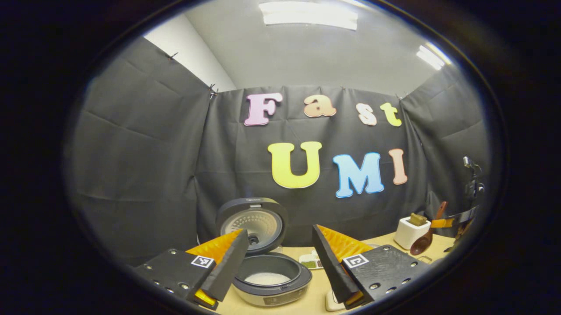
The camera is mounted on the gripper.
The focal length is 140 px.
(1) Tell me how far into the scene the spot at (x=366, y=207) sits, measured from the camera. Report lengths in cm.
Solution: 76.5
(2) I'd like the distance from the camera to the spot at (x=369, y=169). Report lengths in cm.
Solution: 83.7
(3) How far from the camera would you say the spot at (x=286, y=78) is, in cm?
Solution: 246.9
(4) From this vantage point, how far off is the spot at (x=190, y=177), in cm?
Solution: 86.1
(5) How far into the scene is the spot at (x=257, y=85), counting from the camera, in cm?
Solution: 280.8
